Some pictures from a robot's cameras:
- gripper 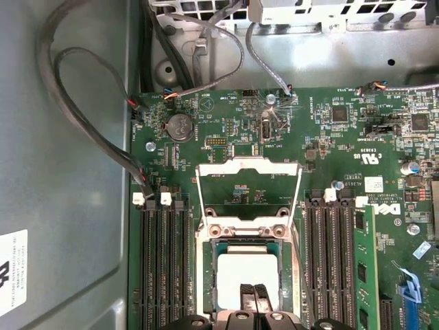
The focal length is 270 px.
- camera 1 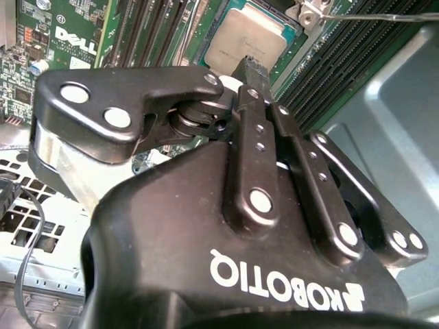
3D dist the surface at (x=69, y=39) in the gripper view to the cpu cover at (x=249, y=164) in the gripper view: 11.5 centimetres
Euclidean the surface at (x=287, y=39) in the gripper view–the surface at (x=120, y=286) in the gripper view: 23.6 centimetres
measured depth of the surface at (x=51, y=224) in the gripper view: 12.8 centimetres
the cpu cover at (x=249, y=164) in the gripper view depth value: 15.4 centimetres
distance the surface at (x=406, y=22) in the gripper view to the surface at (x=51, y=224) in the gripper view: 29.1 centimetres
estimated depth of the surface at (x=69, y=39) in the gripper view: 14.0 centimetres
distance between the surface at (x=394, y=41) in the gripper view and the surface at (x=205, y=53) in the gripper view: 15.6 centimetres
